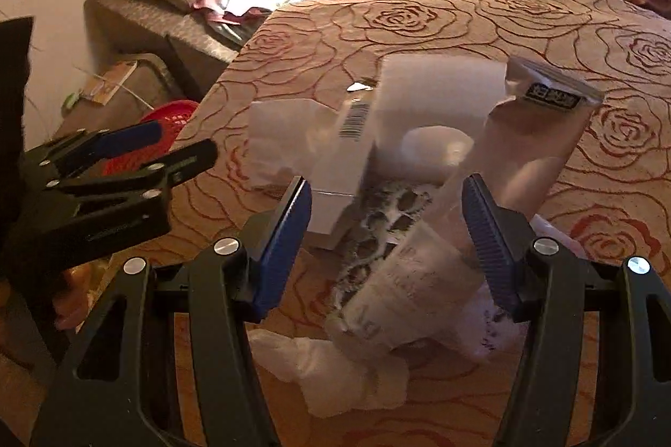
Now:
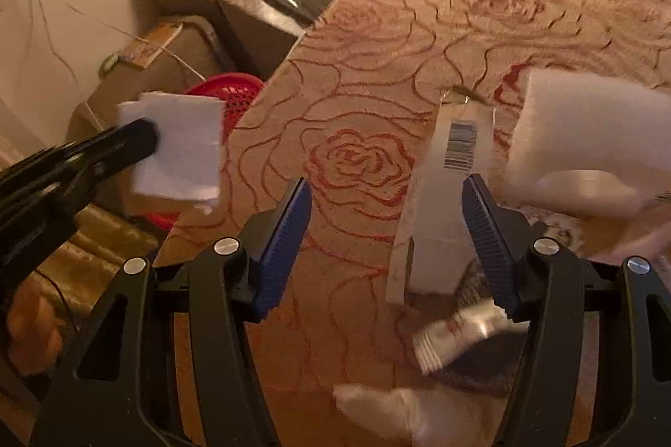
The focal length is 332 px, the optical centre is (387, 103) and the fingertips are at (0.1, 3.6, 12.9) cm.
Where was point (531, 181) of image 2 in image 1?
[395, 156]
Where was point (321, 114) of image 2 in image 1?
[240, 122]
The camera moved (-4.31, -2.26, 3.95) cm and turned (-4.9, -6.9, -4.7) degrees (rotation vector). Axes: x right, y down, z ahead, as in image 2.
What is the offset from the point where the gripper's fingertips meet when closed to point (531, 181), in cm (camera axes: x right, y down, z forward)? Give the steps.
Match in image 1: (395, 156)
Lens distortion: too large to triangulate
Estimated depth ≈ 13.7 cm
Right of the camera ≈ 6.5 cm
Down from the camera ≈ 3.5 cm
From the fingertips = (right, down, depth) − fingertips = (6.5, 3.5, 13.7) − (0.1, 3.6, 12.9) = (6.4, -0.1, 0.8) cm
Would the fingertips close on that exact spot? no
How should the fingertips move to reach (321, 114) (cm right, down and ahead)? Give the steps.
Match in image 1: (240, 122)
Lens distortion: too large to triangulate
Estimated depth ≈ 22.7 cm
Right of the camera = (x − centre x) × depth / focal length = (321 − 387) × 22.7 / 332 = -4.5 cm
Down from the camera = (y − centre y) × depth / focal length = (114 − 103) × 22.7 / 332 = 0.8 cm
From the fingertips = (right, down, depth) − fingertips = (-4.5, 0.8, 22.7) − (0.1, 3.6, 12.9) = (-4.6, -2.8, 9.8) cm
Would the fingertips close on that exact spot? no
